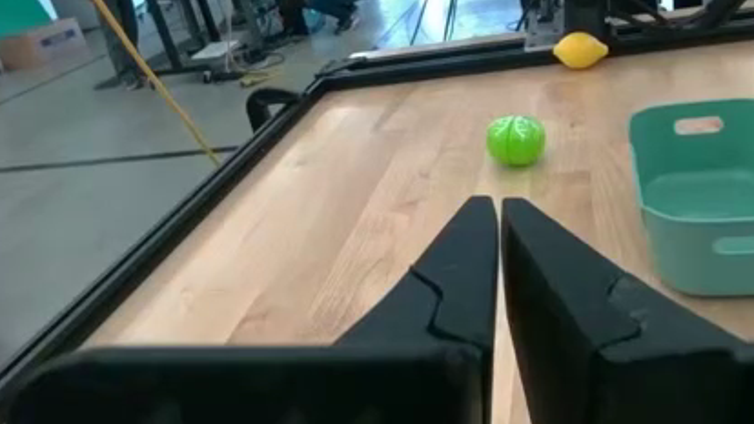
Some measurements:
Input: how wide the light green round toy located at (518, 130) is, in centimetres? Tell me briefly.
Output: Best guess: 4.7 cm.
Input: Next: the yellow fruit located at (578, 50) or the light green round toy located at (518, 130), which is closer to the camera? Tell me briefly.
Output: Should be the light green round toy.
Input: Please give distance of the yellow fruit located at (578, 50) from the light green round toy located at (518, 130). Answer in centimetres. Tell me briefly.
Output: roughly 23.1 cm
